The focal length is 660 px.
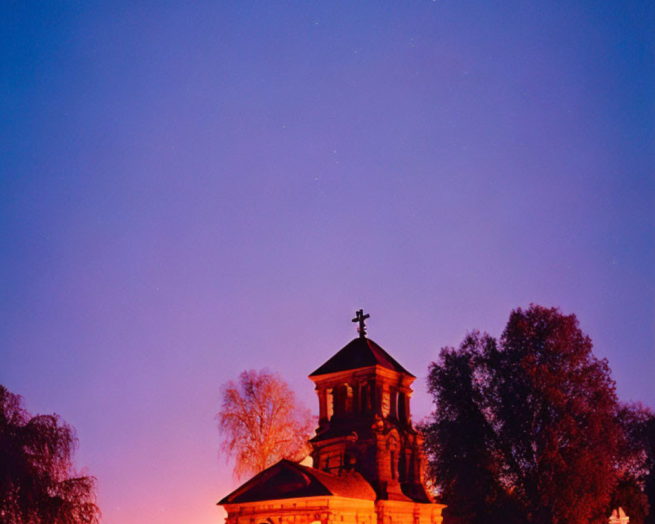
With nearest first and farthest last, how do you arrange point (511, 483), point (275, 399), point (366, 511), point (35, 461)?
point (35, 461), point (366, 511), point (511, 483), point (275, 399)

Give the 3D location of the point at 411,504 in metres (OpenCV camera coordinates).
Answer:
(4.04, 11.70, 31.88)

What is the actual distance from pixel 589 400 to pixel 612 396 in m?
1.40

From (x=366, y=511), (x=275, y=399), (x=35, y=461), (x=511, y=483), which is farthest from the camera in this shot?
(x=275, y=399)

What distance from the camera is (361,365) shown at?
1394 inches

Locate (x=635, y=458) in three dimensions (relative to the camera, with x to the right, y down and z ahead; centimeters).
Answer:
(1859, 1186, 3988)

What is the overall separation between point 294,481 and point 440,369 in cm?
1429

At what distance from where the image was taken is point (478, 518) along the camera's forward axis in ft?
118

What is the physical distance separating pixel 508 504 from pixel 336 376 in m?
11.4

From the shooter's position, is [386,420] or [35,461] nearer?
[35,461]

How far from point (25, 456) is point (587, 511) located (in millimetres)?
26114

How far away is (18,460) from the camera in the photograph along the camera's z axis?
68.0ft

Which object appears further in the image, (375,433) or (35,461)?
(375,433)

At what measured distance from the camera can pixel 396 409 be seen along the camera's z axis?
36844 mm

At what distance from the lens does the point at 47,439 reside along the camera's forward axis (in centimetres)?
2188

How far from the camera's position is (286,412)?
4409 cm

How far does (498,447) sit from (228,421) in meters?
17.6

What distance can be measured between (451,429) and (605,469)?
8.01 meters

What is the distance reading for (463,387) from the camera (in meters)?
37.6

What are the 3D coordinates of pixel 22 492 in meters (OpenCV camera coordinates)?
(-9.46, 7.15, 20.47)

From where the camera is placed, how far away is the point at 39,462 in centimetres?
2147

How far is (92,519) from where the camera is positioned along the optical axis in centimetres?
2169
